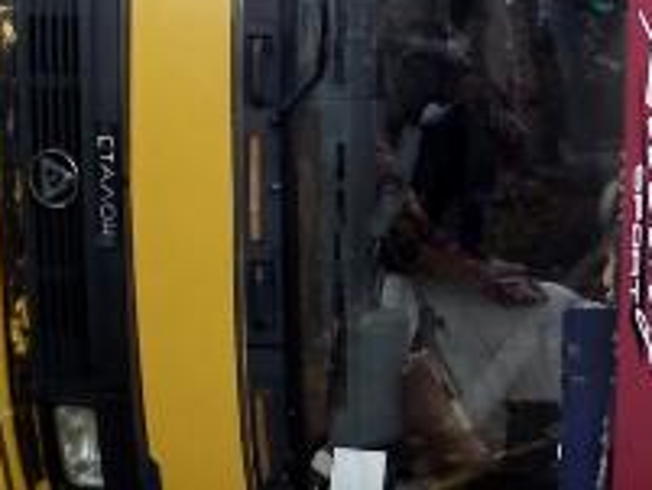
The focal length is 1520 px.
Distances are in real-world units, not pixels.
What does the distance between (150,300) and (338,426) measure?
26.0 inches

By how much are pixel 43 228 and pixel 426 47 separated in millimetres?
1215

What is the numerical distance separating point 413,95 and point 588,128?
1.71 feet

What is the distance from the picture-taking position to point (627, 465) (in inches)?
176

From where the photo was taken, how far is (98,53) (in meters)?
4.31

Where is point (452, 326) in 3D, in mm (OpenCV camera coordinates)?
(383, 245, 4603)

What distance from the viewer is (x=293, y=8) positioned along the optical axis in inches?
168

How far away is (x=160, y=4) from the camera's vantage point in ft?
13.9

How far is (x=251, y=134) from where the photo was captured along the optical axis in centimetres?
429

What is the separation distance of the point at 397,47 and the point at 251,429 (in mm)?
1187

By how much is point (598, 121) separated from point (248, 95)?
101cm

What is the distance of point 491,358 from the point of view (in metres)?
4.62

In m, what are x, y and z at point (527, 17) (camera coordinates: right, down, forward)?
(0.59, -0.66, 4.41)

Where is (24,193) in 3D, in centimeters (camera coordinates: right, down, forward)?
(-85, -15, 448)

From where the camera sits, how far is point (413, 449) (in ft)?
15.1

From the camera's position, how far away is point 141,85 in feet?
14.1

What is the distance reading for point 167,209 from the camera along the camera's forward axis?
14.3 feet

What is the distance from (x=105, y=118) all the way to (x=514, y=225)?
1.23 metres
